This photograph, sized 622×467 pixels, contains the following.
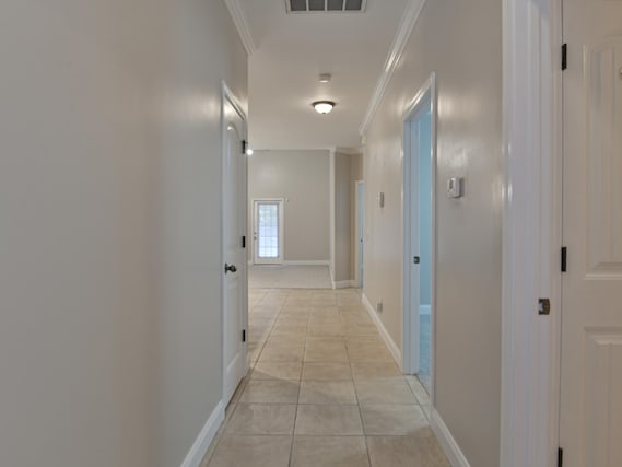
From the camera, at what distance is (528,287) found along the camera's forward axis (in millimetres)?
1337

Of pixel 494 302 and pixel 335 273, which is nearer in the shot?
pixel 494 302

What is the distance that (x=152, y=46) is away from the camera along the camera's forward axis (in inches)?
57.5

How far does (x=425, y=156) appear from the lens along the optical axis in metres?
5.31

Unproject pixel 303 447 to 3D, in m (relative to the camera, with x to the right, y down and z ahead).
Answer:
(-0.04, 1.21, 2.12)

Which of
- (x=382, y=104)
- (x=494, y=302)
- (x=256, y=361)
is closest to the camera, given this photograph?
(x=494, y=302)

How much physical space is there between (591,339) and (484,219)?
0.59 m

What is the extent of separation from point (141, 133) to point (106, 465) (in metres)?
1.09

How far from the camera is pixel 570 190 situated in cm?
135

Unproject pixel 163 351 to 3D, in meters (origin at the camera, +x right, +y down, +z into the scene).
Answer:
(-0.61, 0.49, 1.56)

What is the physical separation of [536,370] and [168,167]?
1648 millimetres

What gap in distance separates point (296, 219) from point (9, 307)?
9.14 m

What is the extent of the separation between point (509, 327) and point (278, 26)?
2.76m

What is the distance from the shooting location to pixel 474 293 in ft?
5.69

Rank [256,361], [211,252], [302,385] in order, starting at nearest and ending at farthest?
[211,252], [302,385], [256,361]

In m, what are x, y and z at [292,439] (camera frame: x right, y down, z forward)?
(-0.11, 1.21, 2.21)

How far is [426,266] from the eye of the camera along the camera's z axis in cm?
543

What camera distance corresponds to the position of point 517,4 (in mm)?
1356

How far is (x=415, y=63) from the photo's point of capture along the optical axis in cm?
277

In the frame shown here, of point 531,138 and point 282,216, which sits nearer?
point 531,138

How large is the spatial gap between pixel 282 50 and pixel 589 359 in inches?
127

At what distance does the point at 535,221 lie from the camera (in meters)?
1.34
